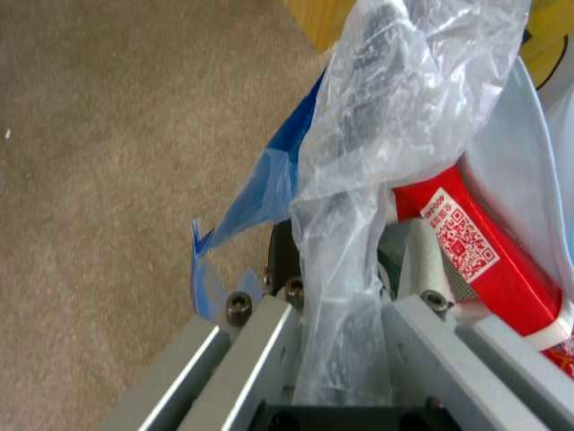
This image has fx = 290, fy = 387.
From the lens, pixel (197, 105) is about 56.0 centimeters away.
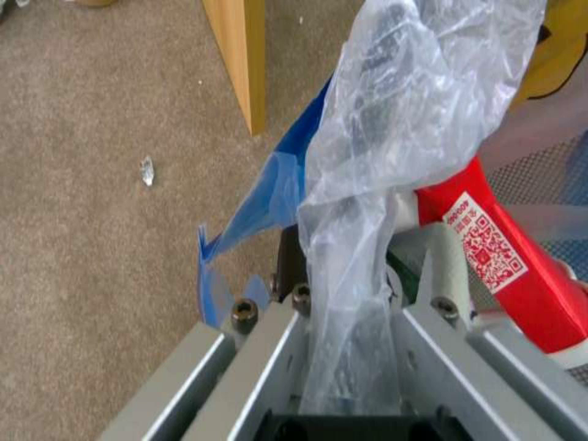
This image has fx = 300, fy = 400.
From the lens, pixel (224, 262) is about 43.7 centimeters away.
